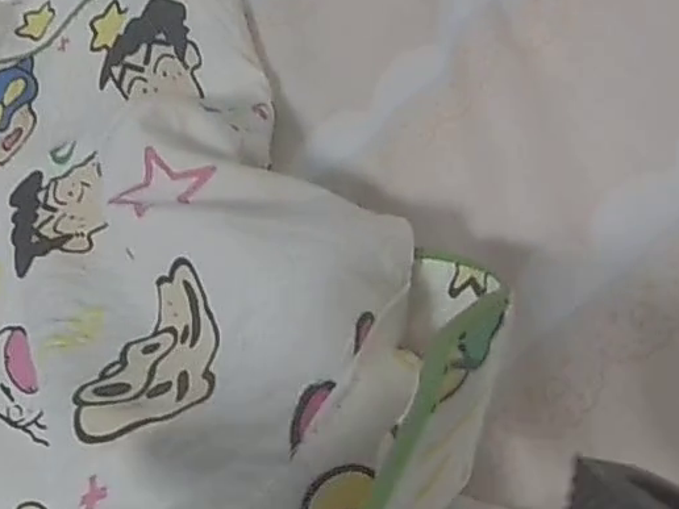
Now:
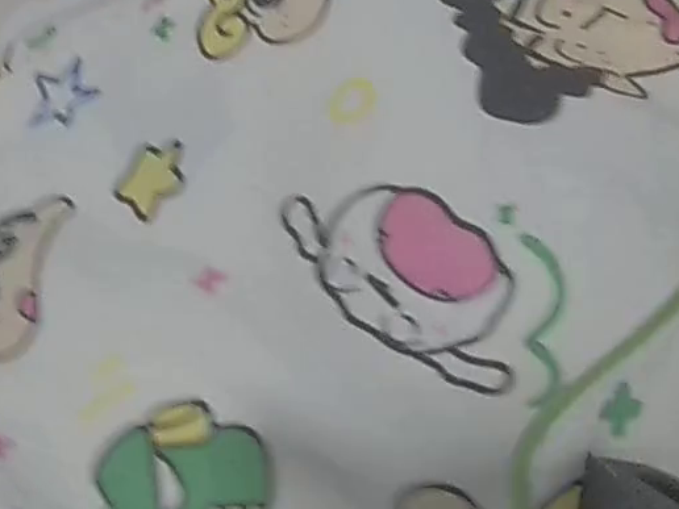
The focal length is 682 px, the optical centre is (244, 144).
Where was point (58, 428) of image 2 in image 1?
out of view
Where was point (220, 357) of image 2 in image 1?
out of view
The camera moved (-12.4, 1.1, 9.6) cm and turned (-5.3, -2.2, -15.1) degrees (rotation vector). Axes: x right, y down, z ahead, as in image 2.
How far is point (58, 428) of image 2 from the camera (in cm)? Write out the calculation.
Same point in image 1: out of view, so can't triangulate
Depth by eye ≈ 15.7 cm
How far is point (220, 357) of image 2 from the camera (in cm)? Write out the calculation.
Same point in image 1: out of view, so can't triangulate
Depth by eye ≈ 14.9 cm
